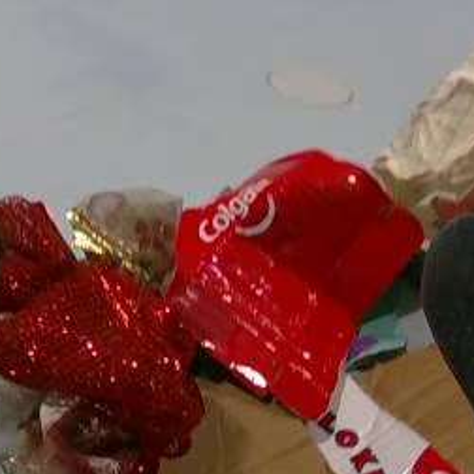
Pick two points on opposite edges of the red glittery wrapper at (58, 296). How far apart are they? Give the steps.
Physical span: about 7.3 cm
Edge pixels: (2, 199), (157, 466)
Span in pixels = sqrt((157 - 2)^2 + (466 - 199)^2) = 309 px
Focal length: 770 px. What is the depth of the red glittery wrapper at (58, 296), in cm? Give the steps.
Depth = focal length * physical span / span in pixels = 770 * 7.3 / 309 = 18.2 cm
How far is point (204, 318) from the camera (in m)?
0.21
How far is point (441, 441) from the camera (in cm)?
19.9
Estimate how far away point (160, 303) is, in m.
0.18
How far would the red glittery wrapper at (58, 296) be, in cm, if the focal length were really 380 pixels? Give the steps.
Depth = focal length * physical span / span in pixels = 380 * 7.3 / 309 = 9.0 cm
